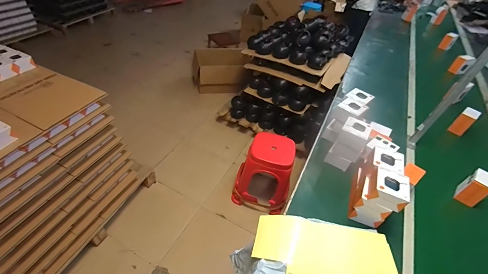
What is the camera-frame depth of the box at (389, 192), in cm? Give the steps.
Edge pixels: (389, 170), (389, 209)
True span across the line of sight ≈ 12.6 cm
Span in the image = 209 − 170 = 39 px
Focal length ≈ 250 px
Depth = focal length × true span / span in the image = 250 × 12.6 / 39 = 80.8 cm
